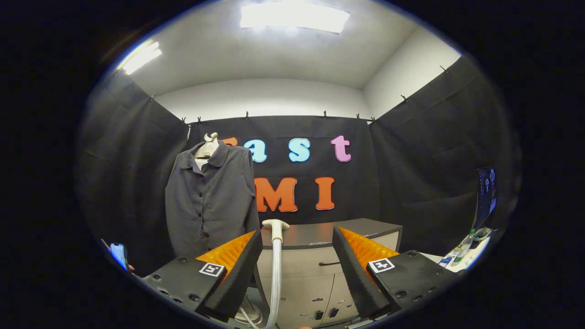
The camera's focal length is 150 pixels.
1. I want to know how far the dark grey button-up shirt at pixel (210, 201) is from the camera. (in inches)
22.0 inches
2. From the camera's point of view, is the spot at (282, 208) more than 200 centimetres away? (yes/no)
no
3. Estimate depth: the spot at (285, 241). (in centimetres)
48.1 centimetres
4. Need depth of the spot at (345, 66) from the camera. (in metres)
1.984 metres
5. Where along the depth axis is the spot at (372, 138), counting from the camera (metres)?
1.517 metres
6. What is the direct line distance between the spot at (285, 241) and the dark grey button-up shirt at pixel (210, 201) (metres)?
0.368 metres
